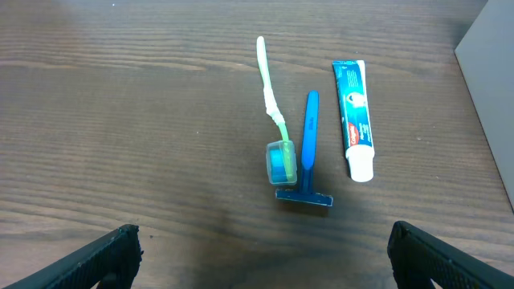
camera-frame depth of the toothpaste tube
It's 25.6 centimetres away.
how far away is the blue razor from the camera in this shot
Roughly 19.5 centimetres from the viewpoint.
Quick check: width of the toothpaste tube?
It measures about 2.1 centimetres.
